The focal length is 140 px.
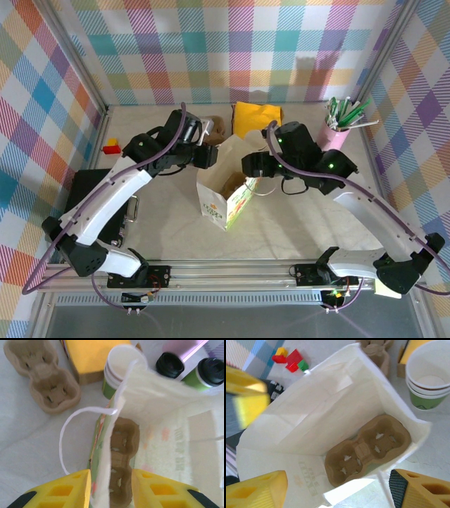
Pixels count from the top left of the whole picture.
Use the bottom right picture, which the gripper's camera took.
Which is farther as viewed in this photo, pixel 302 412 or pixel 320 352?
pixel 320 352

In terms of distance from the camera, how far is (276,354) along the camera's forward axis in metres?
0.61

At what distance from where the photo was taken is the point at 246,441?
190mm

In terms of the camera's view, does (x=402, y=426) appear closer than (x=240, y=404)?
No

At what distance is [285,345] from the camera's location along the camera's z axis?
0.66m

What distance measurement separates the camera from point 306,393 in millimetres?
190

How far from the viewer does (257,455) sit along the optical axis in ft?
0.68

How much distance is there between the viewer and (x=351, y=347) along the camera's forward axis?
15.5 centimetres

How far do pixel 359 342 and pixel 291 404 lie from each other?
0.33 meters

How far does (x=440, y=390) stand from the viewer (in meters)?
0.23

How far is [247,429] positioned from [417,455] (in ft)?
1.12

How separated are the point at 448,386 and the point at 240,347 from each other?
73.9 centimetres

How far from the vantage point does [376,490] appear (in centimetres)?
34.4

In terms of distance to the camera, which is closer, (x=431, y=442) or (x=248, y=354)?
(x=431, y=442)

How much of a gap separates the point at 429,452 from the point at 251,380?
0.36 m

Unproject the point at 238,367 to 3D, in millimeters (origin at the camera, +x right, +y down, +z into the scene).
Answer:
(-431, -246, 604)

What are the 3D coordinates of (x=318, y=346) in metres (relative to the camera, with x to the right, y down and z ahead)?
(-0.075, -0.305, 0.559)
